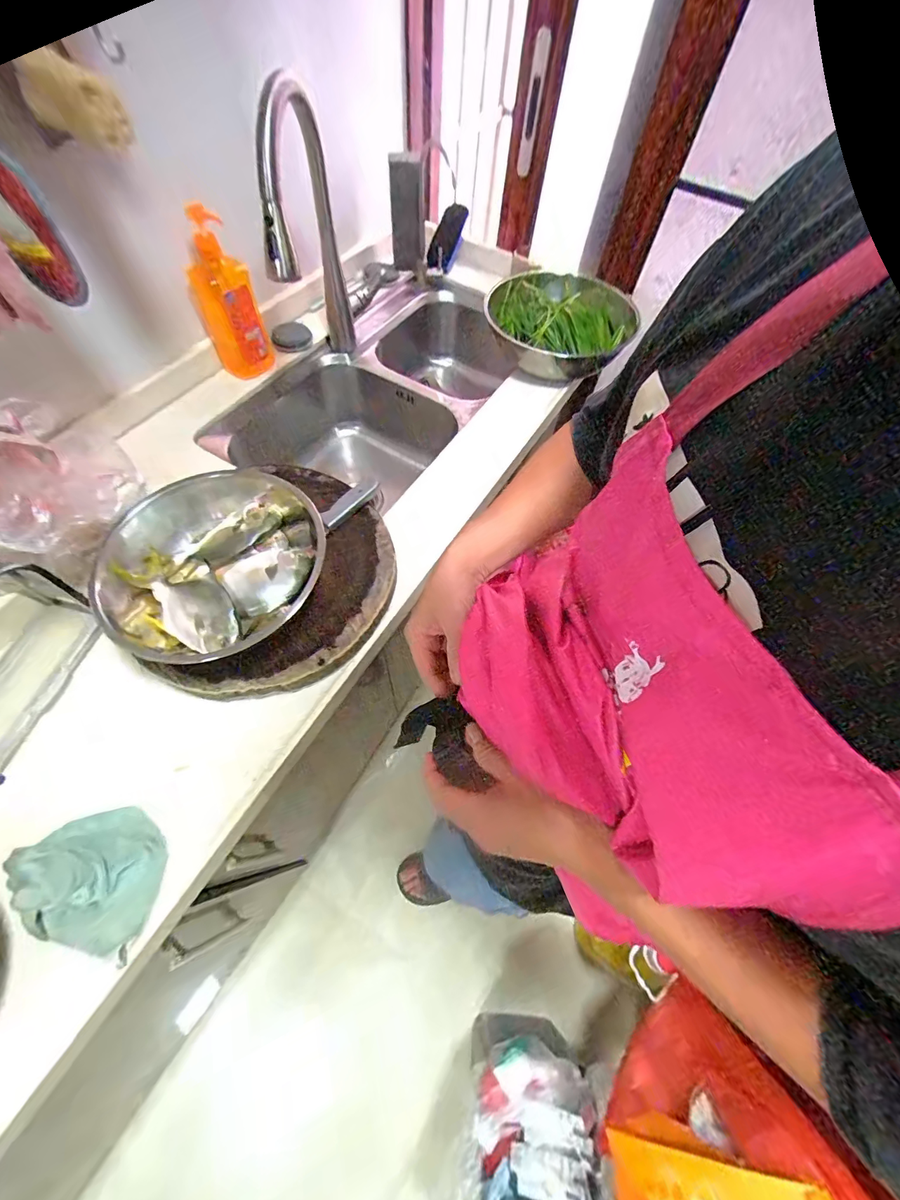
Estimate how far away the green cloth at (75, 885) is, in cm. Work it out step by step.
Opposite edges: (3, 865), (166, 865)
Actual size ≈ 17.0 cm
Size in the image = 166 − 3 = 163 px
Focal length ≈ 420 px
Distance from the camera = focal length × actual size / size in the image = 420 × 17.0 / 163 = 43.8 cm
